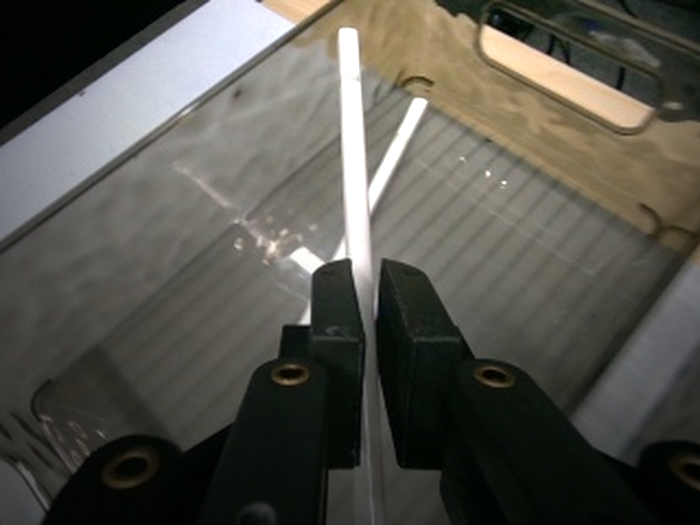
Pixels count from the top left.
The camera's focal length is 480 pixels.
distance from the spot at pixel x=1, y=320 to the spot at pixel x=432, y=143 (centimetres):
20
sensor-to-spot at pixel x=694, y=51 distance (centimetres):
17
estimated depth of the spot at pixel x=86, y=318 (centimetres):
19
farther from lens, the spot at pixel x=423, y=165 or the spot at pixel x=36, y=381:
spot at pixel x=423, y=165
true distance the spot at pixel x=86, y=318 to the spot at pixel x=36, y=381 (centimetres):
3
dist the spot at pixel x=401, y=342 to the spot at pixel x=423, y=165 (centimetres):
18
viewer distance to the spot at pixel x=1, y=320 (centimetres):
16
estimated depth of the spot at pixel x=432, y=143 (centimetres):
25
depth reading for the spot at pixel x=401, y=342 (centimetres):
8
